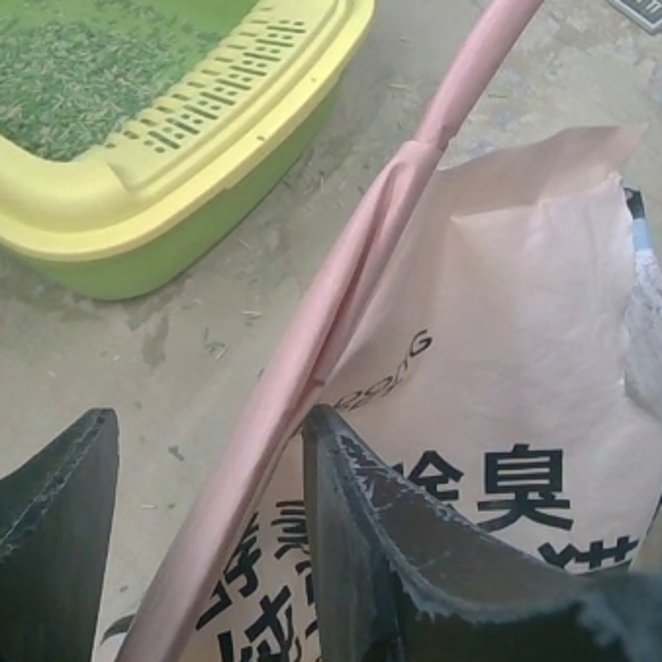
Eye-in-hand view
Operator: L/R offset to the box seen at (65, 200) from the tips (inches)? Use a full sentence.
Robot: The side-to-side move that centers the gripper on the box seen at (65, 200) is 3.1 in to the left.
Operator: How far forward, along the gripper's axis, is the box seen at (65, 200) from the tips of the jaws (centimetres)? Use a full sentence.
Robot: Along the tool axis, the box seen at (65, 200) sits beyond the tool tip by 19.6 cm.
